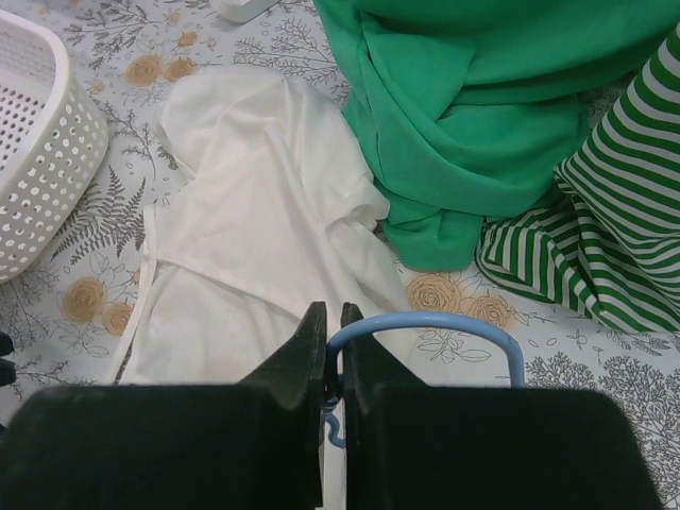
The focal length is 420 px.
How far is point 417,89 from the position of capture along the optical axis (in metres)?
0.252

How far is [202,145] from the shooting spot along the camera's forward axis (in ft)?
1.235

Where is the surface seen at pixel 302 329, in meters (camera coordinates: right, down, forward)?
(-0.010, 0.019, 0.113)

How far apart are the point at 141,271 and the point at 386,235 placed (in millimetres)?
207

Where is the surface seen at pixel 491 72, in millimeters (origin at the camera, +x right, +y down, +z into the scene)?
(91, -113, 250)

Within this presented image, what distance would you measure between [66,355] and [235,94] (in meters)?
0.265

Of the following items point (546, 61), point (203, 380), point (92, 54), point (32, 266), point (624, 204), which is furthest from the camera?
point (92, 54)

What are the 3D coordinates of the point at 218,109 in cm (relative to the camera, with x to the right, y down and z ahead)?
(-11.1, -13.6, 37.8)

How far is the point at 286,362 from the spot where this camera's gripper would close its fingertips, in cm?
6.0

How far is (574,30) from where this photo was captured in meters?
0.231

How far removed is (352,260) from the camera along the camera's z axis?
0.270 metres

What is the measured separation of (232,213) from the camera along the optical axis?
354mm

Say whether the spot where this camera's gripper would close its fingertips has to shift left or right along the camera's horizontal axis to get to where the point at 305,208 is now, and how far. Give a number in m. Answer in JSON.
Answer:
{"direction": "left", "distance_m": 0.022}

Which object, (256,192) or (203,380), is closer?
(203,380)

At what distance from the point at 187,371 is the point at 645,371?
32.1 centimetres

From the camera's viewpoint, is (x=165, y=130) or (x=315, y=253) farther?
(x=165, y=130)

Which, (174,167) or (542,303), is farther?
(174,167)

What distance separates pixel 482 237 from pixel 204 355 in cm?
22.7

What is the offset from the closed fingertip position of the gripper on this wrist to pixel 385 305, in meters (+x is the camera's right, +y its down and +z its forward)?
(0.031, 0.012, 0.132)

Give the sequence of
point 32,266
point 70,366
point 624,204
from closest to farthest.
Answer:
point 624,204 < point 70,366 < point 32,266

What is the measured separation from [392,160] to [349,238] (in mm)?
56

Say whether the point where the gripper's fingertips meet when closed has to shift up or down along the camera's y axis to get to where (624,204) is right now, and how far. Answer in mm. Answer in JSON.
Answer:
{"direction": "up", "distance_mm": 45}

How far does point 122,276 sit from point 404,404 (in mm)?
374

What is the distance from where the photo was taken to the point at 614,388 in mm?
269

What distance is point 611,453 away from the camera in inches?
1.19

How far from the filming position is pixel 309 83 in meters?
0.384

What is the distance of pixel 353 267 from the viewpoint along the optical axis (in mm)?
269
